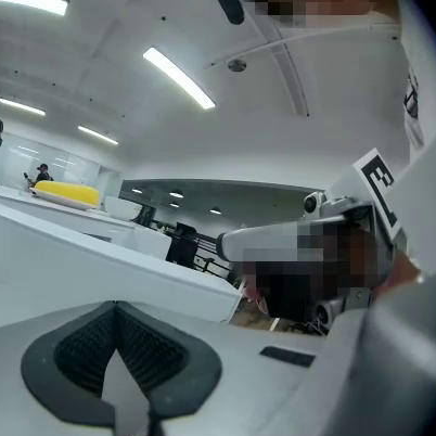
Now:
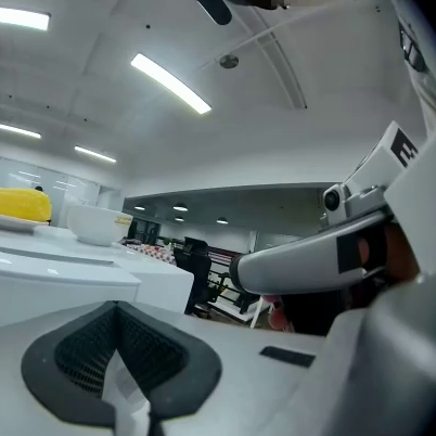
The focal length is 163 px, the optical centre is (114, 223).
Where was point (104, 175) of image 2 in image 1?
[105, 156]
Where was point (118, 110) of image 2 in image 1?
[125, 94]
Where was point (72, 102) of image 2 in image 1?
[79, 82]
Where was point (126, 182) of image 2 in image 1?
[126, 165]
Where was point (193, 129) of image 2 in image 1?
[196, 122]
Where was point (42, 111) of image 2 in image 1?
[48, 88]
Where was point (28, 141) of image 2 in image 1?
[32, 117]
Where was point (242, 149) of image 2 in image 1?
[241, 146]
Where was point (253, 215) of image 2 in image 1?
[245, 209]
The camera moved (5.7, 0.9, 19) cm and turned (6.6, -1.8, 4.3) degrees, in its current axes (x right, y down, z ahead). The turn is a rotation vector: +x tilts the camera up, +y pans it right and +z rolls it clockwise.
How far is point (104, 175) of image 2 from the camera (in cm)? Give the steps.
Match in image 1: (105, 156)
Lens distortion: small
Corrected for the turn = (105, 156) rotated by (-6.6, 1.8, -4.3) degrees = (106, 178)
Shift in y = 178 - 175 = 3 px, too small to triangulate
Depth by eye ≈ 557.0 cm
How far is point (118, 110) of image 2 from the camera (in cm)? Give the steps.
Match in image 1: (125, 94)
Lens distortion: too large to triangulate
Depth by eye ≈ 349.1 cm
